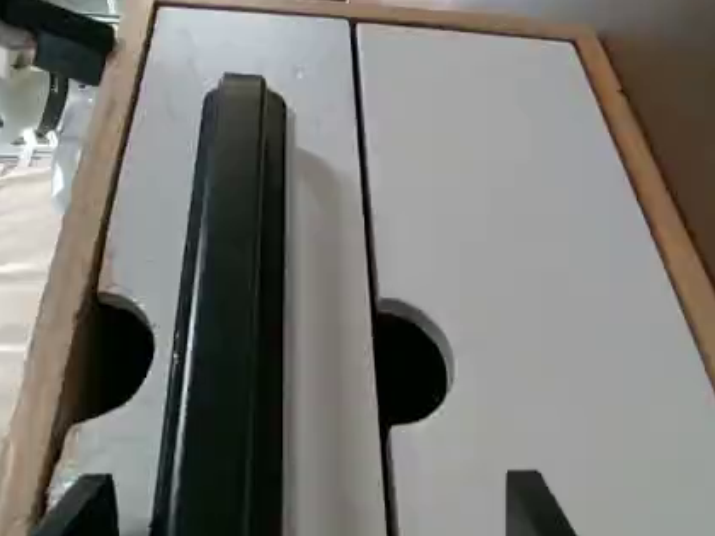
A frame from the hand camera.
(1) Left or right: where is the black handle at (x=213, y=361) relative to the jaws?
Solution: left
